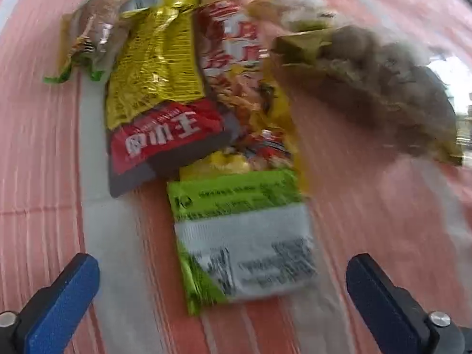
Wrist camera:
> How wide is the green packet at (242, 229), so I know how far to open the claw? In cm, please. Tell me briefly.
To grasp the green packet at (242, 229), the gripper must open about 5.3 cm.
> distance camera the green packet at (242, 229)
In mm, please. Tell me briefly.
Along the camera's viewing axis, the green packet at (242, 229) is 112 mm out.
